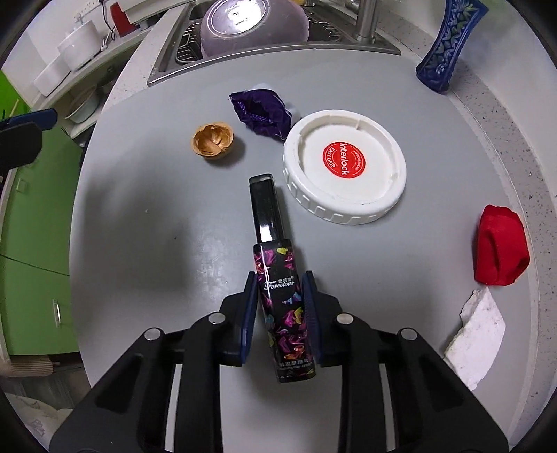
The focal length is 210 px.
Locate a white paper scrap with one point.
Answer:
(477, 335)

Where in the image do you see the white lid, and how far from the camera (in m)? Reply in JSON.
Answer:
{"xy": [345, 171], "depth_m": 0.145}

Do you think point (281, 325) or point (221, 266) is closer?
point (281, 325)

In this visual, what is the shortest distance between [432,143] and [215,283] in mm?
234

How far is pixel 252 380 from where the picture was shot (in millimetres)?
113

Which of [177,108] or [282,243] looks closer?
[282,243]

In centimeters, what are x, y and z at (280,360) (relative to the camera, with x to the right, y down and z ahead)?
(0.1, 7.2, 9.9)

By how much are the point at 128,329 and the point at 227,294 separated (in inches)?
3.62

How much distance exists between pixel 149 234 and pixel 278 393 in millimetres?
149

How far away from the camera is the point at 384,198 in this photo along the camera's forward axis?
0.427 feet

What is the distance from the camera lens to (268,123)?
15.4 centimetres

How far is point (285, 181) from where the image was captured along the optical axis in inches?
6.06

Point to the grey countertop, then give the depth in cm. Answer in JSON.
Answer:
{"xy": [146, 216], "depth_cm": 14.9}

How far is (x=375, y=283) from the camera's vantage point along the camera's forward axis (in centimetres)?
12.9

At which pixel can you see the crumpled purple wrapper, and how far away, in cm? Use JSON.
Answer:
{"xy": [261, 112], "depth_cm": 14.9}

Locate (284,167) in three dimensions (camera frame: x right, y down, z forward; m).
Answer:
(0.004, -0.042, 0.148)

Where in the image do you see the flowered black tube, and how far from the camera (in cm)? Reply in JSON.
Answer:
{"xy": [282, 275], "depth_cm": 11.3}

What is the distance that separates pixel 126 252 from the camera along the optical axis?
0.460 ft

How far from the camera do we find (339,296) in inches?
5.04

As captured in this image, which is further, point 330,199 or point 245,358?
point 330,199

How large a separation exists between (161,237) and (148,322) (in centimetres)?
6.5

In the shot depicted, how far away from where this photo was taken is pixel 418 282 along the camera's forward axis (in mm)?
127
